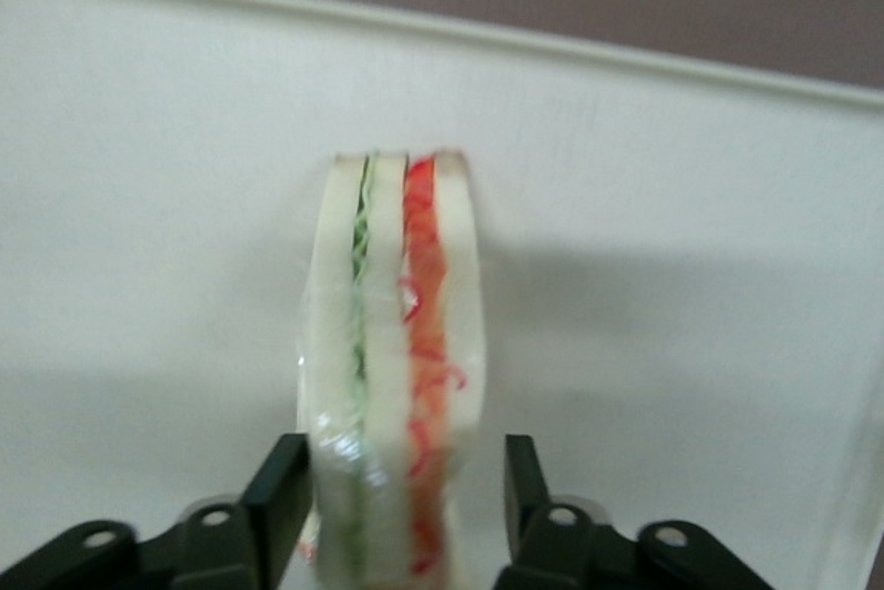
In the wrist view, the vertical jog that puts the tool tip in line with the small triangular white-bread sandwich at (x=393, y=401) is 25 millimetres up.
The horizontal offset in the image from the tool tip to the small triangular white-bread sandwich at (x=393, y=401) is 2 millimetres left.
